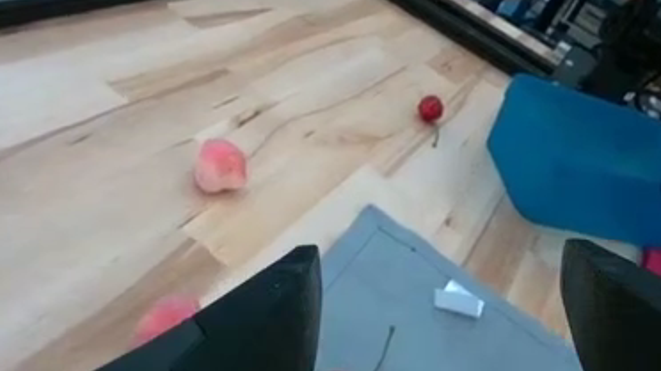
From this vantage point, how far off is the point at column 171, row 180?

33.8 cm

The point at column 516, row 102 or the point at column 194, row 354, farther from camera?

The point at column 516, row 102

Looking at this photo, what's the depth of the point at column 494, row 299?

36.0 cm

If I drew a straight line from the point at column 494, row 299 to the point at column 409, row 45, how long would it be?

34.0 cm

What is the depth value of the point at column 517, row 210?

45.2 cm

